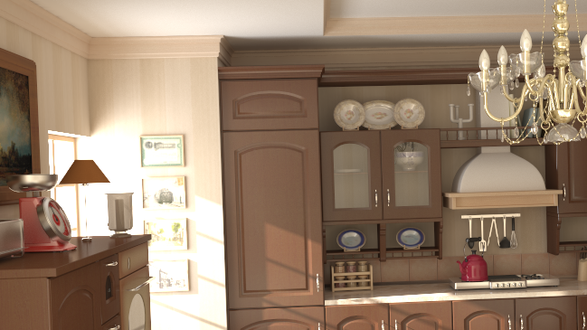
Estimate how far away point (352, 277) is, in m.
5.420
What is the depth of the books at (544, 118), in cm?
559.8
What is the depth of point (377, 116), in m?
5.475
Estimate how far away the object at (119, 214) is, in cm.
404.5
